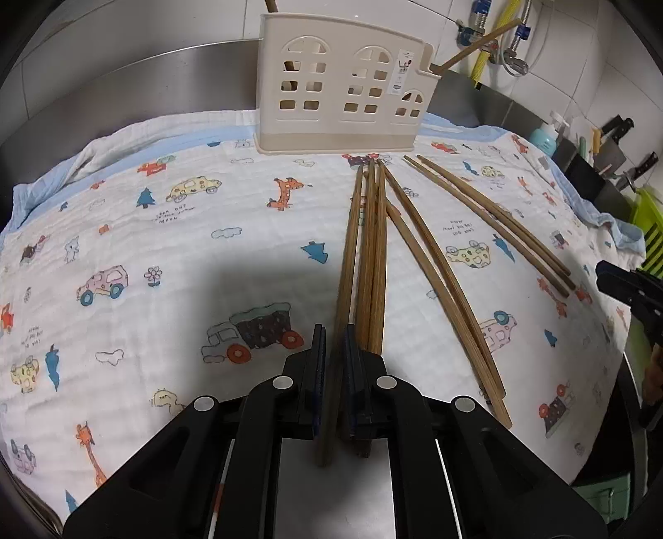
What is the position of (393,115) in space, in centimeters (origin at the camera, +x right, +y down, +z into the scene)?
(6.4, -16.5, 23.5)

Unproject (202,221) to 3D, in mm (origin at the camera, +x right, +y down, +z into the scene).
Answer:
(-96, -34, 166)

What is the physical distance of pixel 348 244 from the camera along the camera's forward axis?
170mm

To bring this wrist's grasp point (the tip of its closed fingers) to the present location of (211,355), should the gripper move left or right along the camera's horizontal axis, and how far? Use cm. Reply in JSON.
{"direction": "left", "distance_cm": 6.3}

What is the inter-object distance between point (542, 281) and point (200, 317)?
0.950ft

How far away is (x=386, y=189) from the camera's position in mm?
222

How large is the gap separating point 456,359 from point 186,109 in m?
0.37

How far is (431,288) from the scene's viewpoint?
0.537ft

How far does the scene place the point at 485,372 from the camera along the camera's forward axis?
0.413 ft

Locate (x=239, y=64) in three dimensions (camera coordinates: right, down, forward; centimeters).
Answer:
(-11.2, -24.1, 21.4)

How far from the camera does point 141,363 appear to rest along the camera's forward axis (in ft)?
0.33

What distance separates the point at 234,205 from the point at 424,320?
15.7 cm

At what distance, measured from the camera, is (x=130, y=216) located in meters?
0.16

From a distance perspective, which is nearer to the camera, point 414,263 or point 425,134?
point 414,263

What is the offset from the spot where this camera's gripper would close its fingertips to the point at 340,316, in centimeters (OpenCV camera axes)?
(0.4, -0.8, 0.8)

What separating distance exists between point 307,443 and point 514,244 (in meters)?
0.25

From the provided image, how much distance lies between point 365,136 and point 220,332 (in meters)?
0.23

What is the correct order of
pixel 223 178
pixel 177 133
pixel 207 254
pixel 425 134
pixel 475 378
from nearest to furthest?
pixel 475 378 → pixel 207 254 → pixel 223 178 → pixel 177 133 → pixel 425 134

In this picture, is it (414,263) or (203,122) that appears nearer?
(414,263)

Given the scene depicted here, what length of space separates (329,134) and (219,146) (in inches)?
4.60

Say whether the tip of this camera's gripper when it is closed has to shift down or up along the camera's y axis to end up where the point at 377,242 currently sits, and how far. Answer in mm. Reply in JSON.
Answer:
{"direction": "up", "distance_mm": 52}

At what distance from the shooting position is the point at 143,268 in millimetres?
134

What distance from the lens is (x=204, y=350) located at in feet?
0.38

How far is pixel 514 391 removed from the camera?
0.12m

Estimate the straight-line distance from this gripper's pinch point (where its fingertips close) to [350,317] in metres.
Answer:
0.02

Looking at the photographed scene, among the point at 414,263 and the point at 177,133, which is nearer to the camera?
the point at 414,263

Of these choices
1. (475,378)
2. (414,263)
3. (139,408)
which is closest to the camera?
(139,408)
